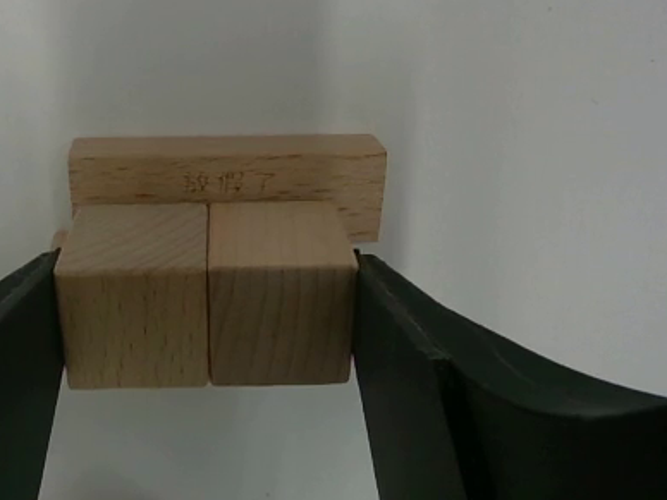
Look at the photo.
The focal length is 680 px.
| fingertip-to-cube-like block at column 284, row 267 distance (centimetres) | 2.2 |
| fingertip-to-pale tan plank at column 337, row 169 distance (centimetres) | 3.9 |
